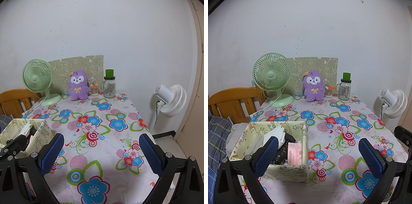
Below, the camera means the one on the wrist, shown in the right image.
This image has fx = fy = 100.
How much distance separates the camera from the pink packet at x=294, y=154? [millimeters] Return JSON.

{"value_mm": 224}

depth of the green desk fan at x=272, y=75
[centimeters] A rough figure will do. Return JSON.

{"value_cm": 46}

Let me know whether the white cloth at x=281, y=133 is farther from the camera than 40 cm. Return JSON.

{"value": false}

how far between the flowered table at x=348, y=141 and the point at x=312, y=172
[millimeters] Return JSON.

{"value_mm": 179}

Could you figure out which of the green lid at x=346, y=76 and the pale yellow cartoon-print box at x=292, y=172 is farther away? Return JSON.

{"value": "green lid"}

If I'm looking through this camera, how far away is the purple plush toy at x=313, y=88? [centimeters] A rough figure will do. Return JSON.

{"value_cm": 61}

